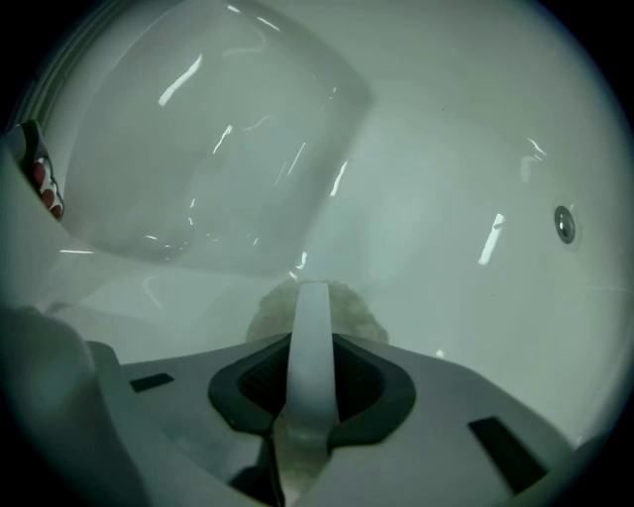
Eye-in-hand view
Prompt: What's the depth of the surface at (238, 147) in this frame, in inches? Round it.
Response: The camera is 8 inches from the surface at (238, 147).

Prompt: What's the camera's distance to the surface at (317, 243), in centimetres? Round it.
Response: It's roughly 27 centimetres from the lens.

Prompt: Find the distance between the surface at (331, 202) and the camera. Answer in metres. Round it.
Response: The surface at (331, 202) sits about 0.26 metres away.

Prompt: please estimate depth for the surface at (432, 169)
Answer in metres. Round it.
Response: Close to 0.18 metres.

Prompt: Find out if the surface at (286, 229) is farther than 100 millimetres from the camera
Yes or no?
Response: Yes.

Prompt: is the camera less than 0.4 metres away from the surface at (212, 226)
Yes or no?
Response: Yes.

